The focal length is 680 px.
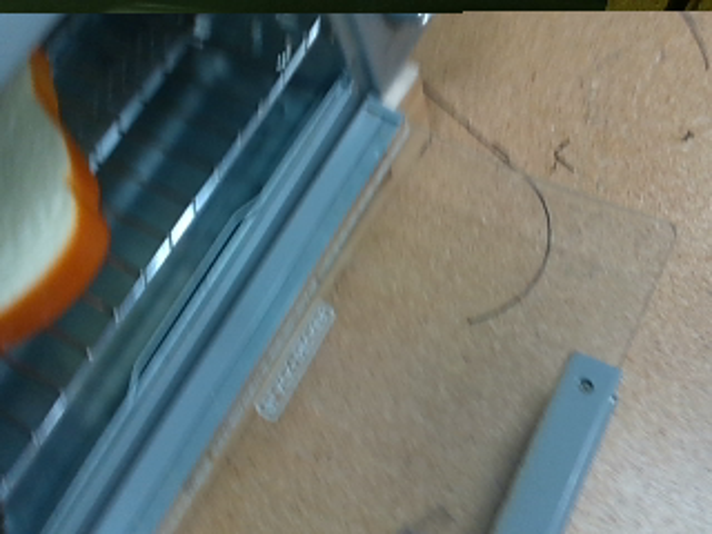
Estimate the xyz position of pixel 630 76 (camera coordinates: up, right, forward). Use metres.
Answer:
(0.121, 0.168, 0.438)

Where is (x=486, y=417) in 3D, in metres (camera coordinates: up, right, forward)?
(-0.081, 0.063, 0.365)

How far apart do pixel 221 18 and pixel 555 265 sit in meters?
0.233

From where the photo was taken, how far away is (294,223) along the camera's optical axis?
354 mm

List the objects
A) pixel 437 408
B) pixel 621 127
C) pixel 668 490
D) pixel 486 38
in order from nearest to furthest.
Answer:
1. pixel 668 490
2. pixel 437 408
3. pixel 621 127
4. pixel 486 38

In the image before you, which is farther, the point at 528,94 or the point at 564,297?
the point at 528,94

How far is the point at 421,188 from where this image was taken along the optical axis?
43.2 cm

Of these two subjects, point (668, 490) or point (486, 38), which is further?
point (486, 38)

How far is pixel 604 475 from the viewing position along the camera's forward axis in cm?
34.2

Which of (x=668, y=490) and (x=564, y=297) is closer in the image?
(x=668, y=490)

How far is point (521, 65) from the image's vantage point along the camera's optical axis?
0.458 meters

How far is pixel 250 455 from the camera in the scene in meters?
0.381

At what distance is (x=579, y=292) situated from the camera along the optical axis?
1.259 ft

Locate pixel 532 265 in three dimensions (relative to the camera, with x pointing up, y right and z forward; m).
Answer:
(0.000, 0.096, 0.396)

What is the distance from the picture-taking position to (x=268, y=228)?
344mm

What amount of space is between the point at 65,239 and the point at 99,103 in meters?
0.146

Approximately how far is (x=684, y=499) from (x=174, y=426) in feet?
0.808

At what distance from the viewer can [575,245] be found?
1.300ft

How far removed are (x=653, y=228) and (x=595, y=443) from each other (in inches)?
6.01

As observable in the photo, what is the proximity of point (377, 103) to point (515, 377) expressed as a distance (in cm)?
16.8

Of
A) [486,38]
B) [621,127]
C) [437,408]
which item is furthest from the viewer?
[486,38]

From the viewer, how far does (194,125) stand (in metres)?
0.395

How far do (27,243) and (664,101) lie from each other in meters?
0.366
